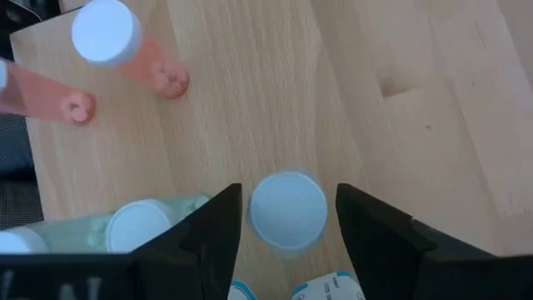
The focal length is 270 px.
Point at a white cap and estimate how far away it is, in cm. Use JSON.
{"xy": [106, 25], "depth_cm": 10.6}
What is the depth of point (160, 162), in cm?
16.3
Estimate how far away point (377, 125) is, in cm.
19.3
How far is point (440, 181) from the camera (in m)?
0.185
